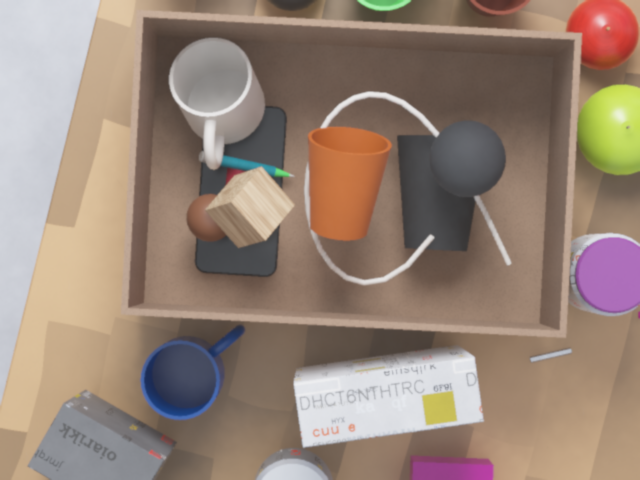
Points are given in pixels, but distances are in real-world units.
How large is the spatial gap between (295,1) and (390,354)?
339 mm

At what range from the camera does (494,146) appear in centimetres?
182.5

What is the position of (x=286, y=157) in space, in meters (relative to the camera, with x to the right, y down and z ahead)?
(-0.031, -0.077, 1.974)

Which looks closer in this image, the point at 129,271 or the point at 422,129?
the point at 129,271

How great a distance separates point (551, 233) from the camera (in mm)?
1911

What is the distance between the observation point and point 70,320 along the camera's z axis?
6.484 feet

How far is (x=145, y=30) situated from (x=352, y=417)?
382 millimetres

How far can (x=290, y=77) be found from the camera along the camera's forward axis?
6.477 feet

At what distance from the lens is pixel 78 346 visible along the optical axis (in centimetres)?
197.6

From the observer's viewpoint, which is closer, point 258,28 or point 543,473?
point 258,28

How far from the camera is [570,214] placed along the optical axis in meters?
1.807

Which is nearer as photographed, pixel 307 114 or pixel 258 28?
pixel 258 28

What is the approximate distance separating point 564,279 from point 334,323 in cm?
20.0

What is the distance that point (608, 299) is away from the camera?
1.828 meters

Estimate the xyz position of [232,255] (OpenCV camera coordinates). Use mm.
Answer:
(-81, 14, 1965)

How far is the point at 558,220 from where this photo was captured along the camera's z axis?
1860 millimetres

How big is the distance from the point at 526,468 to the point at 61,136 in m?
0.883
